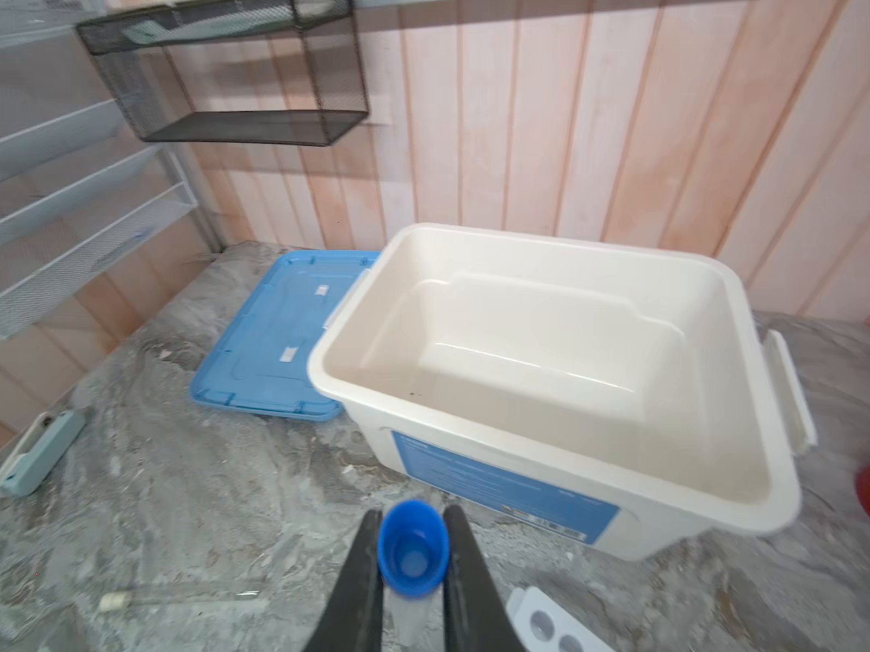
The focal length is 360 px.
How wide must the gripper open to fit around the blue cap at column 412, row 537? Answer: 15 mm
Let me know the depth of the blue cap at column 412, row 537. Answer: 82 mm
